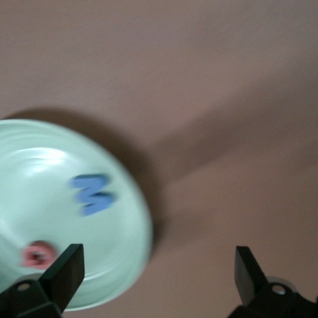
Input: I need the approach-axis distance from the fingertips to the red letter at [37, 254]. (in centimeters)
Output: Around 9.5 cm to go.
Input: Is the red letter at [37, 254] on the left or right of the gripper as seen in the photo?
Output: Going by the photo, left.
